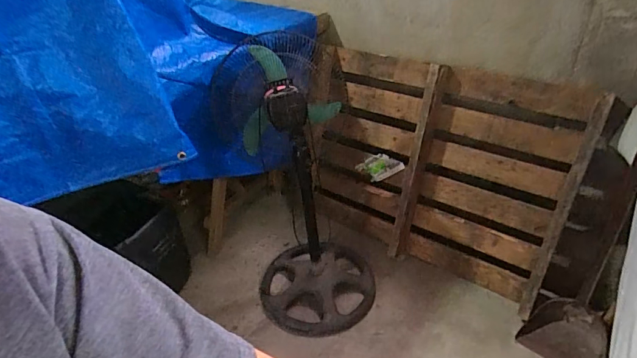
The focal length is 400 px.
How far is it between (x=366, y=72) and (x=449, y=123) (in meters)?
0.356

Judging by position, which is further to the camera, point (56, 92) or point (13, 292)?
point (56, 92)

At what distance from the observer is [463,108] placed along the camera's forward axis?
1.321 metres

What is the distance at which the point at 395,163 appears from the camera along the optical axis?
150.3 cm

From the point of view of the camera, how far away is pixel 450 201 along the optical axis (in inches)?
55.57

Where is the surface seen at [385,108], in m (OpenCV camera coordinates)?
(0.247, -0.263, 1.488)

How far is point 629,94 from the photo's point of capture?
1.090 meters

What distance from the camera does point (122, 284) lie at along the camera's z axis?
23.1cm

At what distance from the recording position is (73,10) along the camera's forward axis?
804 millimetres

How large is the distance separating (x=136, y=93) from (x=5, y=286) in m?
0.801

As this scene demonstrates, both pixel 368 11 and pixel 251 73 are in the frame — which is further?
pixel 368 11

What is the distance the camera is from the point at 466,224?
1.387 m

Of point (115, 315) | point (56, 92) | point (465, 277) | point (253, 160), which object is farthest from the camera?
point (465, 277)

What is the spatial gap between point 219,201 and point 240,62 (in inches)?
29.34

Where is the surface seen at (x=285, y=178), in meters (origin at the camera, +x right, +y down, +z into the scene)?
(-0.139, -0.001, 1.683)

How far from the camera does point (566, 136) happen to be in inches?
46.07

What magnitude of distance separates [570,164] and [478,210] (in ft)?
1.008

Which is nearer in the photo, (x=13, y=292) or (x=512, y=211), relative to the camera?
(x=13, y=292)

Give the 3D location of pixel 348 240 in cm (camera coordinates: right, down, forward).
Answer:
(12.1, 25.4, 165.1)

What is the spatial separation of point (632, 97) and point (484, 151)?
1.331 ft

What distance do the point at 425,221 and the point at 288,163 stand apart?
59.7 cm

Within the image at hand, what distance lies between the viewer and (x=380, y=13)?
4.662 feet

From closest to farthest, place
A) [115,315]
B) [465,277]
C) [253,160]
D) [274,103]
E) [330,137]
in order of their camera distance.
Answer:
[115,315]
[274,103]
[253,160]
[465,277]
[330,137]
